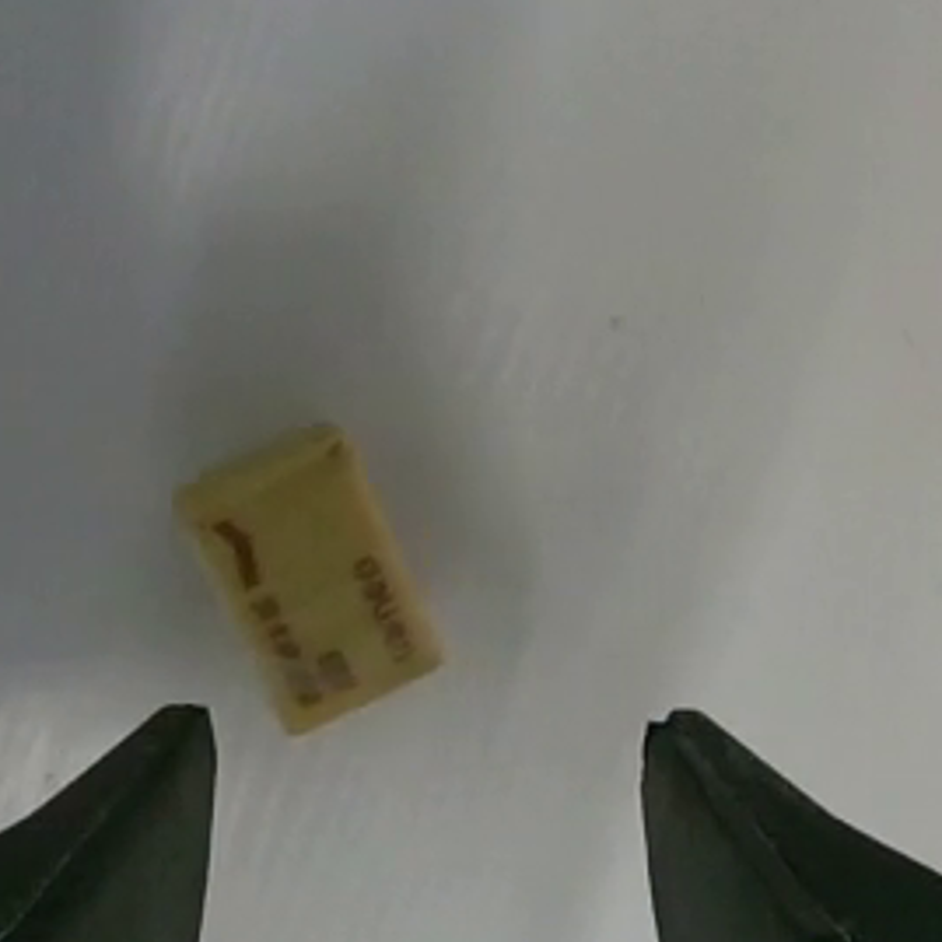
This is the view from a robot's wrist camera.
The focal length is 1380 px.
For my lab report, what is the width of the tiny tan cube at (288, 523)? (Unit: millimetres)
approximately 21 millimetres
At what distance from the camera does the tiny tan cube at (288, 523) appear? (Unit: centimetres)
approximately 16 centimetres
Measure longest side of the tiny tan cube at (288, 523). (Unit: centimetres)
approximately 3 centimetres
